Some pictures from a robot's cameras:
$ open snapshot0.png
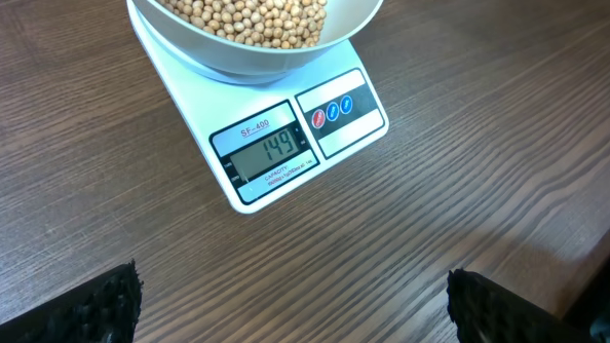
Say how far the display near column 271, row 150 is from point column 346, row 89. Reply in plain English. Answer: Measured in 3D, the distance from the display near column 271, row 150 to point column 346, row 89 is 83 millimeters.
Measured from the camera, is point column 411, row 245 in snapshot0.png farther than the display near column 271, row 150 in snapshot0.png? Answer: Yes
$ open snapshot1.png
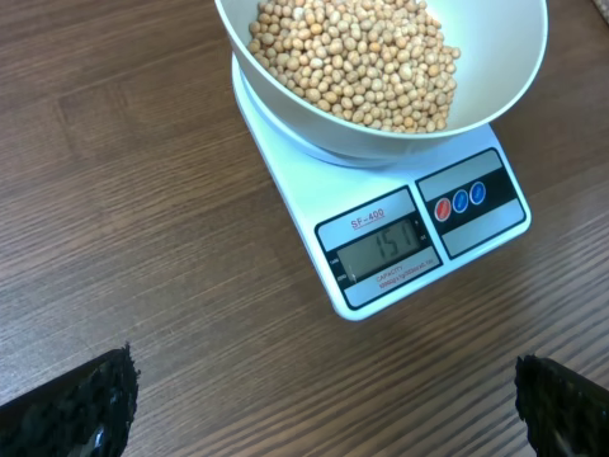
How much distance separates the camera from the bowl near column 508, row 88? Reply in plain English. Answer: By my estimate, the bowl near column 508, row 88 is 196 millimeters from the camera.
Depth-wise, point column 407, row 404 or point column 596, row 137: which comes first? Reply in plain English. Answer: Comparing how far point column 407, row 404 and point column 596, row 137 are from the camera, the nearer is point column 407, row 404.
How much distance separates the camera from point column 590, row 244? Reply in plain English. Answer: The camera is separated from point column 590, row 244 by 287 millimeters.
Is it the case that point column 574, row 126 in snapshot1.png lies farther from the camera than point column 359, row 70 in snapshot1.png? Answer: Yes
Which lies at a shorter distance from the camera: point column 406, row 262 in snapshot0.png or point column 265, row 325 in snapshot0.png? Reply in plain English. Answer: Of point column 406, row 262 in snapshot0.png and point column 265, row 325 in snapshot0.png, the shallower in depth is point column 265, row 325 in snapshot0.png.
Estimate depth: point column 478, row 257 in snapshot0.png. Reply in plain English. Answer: The scene depth at point column 478, row 257 in snapshot0.png is 314 millimeters.
